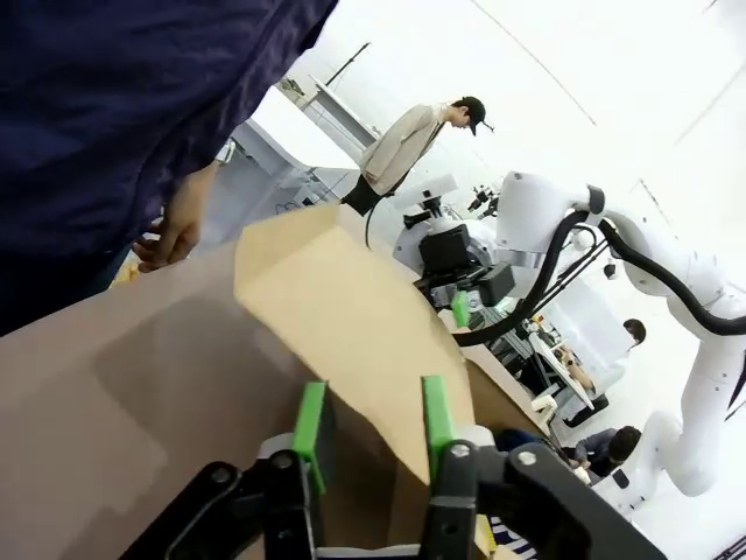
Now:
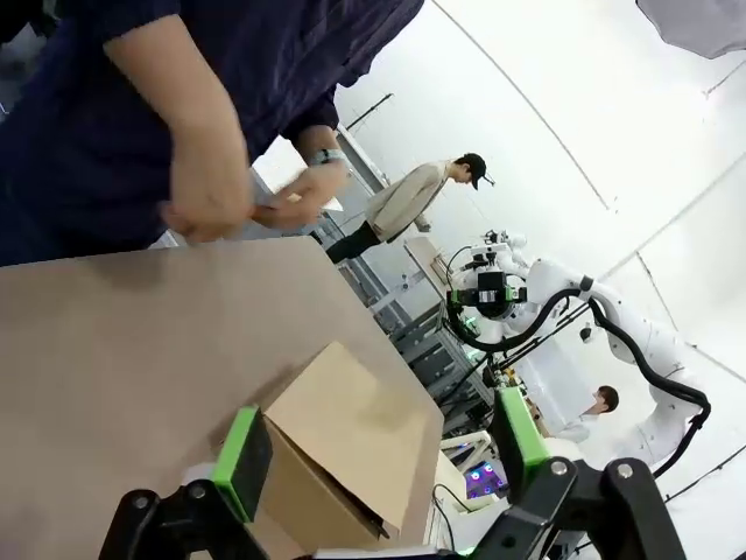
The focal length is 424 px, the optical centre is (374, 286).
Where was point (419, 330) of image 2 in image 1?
hidden
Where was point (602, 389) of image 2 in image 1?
[628, 323]
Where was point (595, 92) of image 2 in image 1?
[580, 21]
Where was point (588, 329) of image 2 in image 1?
[611, 265]
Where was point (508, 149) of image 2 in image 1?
[499, 87]
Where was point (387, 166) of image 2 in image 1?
[375, 118]
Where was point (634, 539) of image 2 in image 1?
on the gripper
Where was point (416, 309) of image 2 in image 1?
hidden
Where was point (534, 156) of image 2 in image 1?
[527, 91]
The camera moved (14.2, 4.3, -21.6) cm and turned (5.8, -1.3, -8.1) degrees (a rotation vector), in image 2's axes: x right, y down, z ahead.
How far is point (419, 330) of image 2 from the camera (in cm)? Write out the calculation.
Match in image 1: hidden, so can't triangulate
Depth by eye: about 290.5 cm
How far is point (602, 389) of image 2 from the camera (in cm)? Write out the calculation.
Match in image 1: (628, 323)
Lens distortion: too large to triangulate
Depth by eye: about 270.3 cm
